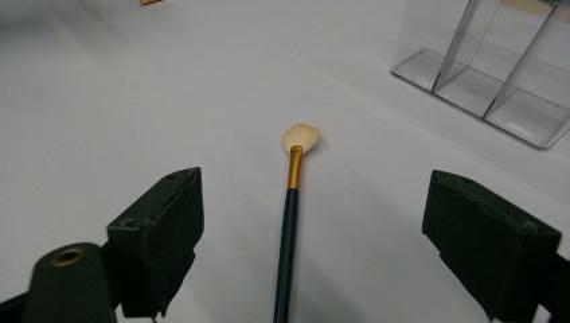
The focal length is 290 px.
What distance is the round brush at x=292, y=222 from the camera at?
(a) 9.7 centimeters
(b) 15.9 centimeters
b
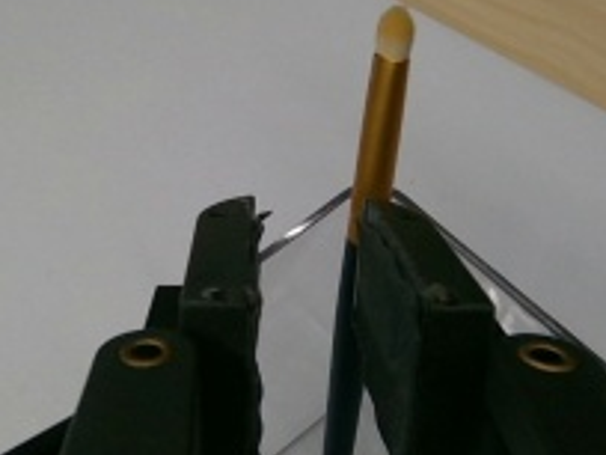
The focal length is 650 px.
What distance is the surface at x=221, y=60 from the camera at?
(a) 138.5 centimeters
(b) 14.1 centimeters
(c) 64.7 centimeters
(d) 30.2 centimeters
d
